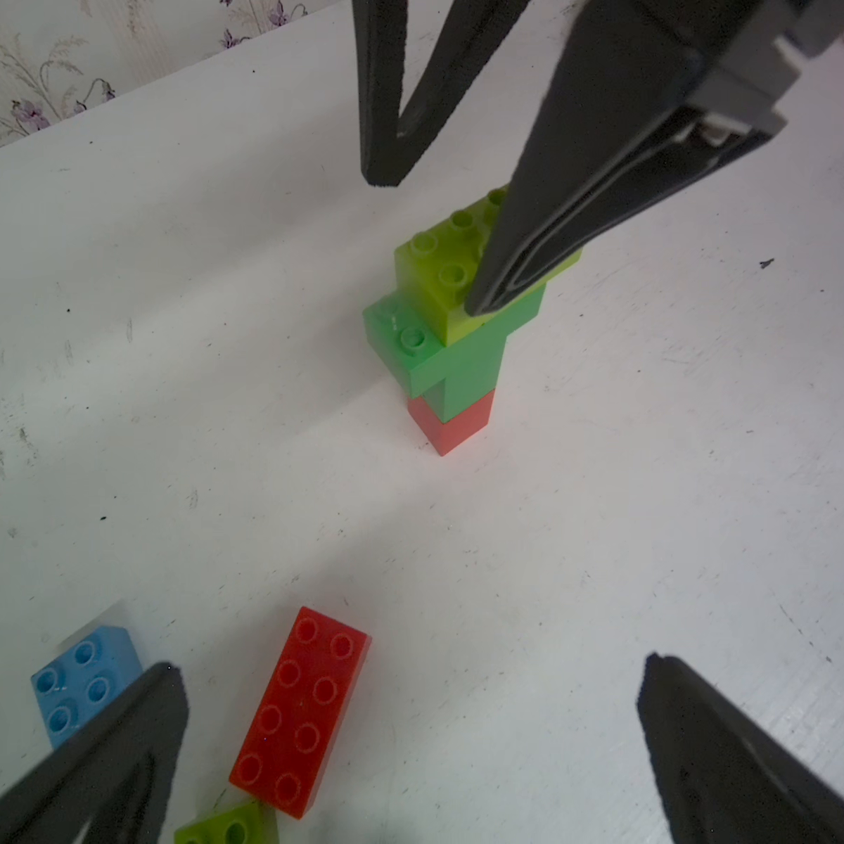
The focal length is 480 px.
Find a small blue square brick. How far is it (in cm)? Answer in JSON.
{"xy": [95, 669], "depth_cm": 19.8}
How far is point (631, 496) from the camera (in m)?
0.241
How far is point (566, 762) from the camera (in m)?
0.195
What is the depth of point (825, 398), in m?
0.261
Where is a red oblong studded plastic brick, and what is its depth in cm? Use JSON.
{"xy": [283, 757], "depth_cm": 18.2}
